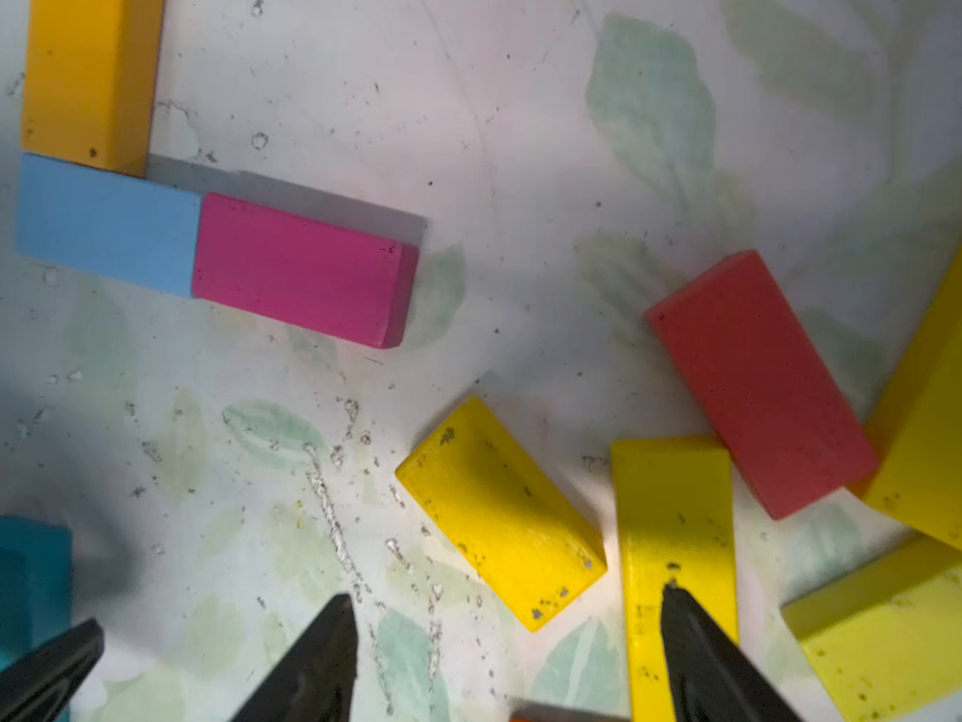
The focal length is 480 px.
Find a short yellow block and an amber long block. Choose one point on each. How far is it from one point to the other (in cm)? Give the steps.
Short yellow block: at (499, 512), depth ≈ 13.6 cm
Amber long block: at (98, 26), depth ≈ 13.6 cm
Difference across the image ≈ 17.1 cm
Depth difference = 13.6 − 13.6 = 0.0 cm
Distance = √(difference across the image² + depth difference²) = √(17.1² + 0.0²) = 17.1 cm
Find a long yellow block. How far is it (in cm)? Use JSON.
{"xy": [674, 515], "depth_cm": 13.0}
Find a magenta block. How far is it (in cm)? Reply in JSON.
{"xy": [303, 268], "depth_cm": 13.6}
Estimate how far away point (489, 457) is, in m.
0.135
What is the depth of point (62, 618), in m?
0.174
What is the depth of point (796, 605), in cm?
13.9
